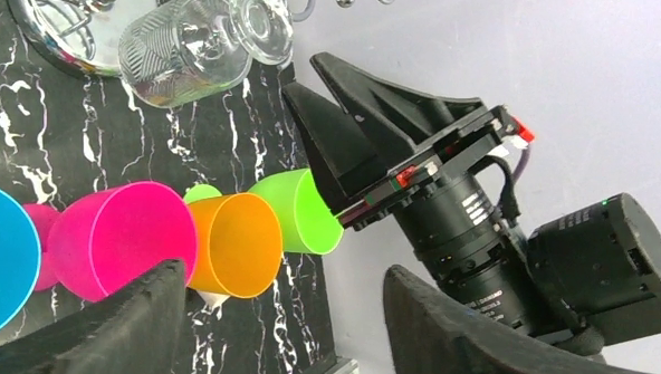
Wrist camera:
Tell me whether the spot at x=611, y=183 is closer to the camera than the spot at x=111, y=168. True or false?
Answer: False
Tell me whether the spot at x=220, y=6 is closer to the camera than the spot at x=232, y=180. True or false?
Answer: True
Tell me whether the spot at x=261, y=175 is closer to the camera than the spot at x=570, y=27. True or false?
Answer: False
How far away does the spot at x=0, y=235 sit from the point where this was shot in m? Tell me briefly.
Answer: About 0.254 m.
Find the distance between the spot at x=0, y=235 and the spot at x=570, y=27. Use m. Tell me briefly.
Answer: approx 0.566 m
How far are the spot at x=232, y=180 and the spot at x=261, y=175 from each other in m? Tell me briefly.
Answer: They're about 0.056 m apart.
